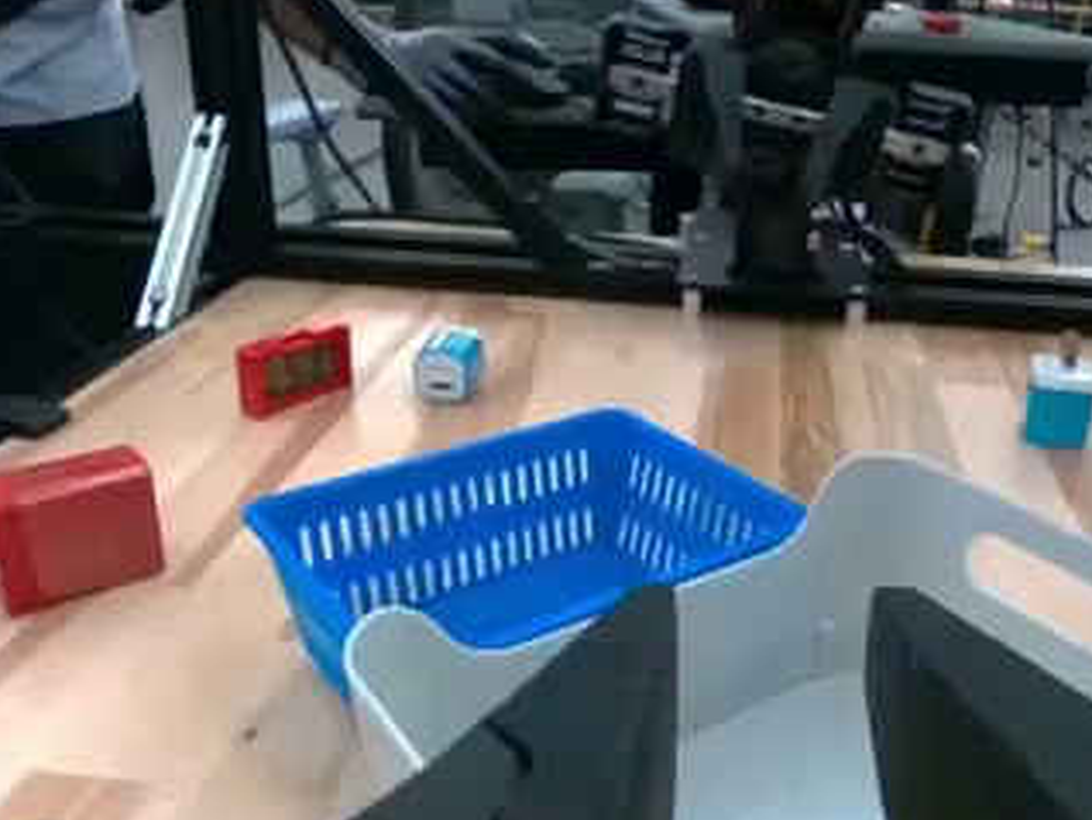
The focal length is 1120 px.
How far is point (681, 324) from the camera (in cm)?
71.3
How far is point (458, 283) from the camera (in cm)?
76.1
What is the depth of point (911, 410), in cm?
60.8
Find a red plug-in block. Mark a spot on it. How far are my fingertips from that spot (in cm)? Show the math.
Where the fingertips would meet: pixel (779, 632), depth ≈ 10.9 cm
Red plug-in block: pixel (63, 509), depth ≈ 39.0 cm
Forward = object depth - fingertip depth = 39.0 - 10.9 = 28.1 cm
Right of the fingertips ≈ -22.5 cm
Down from the fingertips ≈ 0.5 cm
Distance = √(forward² + right² + down²) = √(28.1² + (-22.5)² + 0.5²) = 36.0 cm
